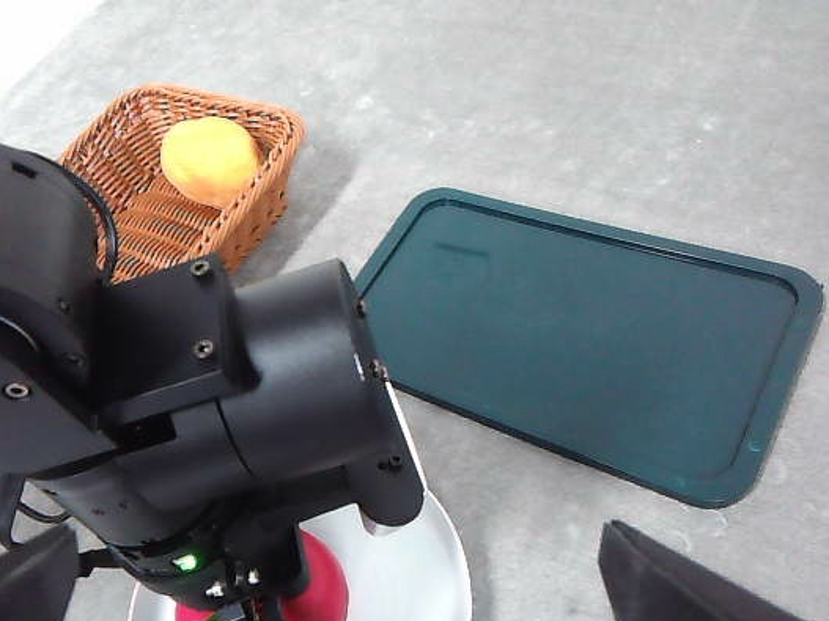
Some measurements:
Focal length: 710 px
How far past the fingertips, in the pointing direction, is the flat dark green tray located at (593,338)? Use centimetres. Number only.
30.2
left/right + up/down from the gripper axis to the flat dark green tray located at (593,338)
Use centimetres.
right: 15.3, down: 6.2
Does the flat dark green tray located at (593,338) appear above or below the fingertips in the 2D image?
above
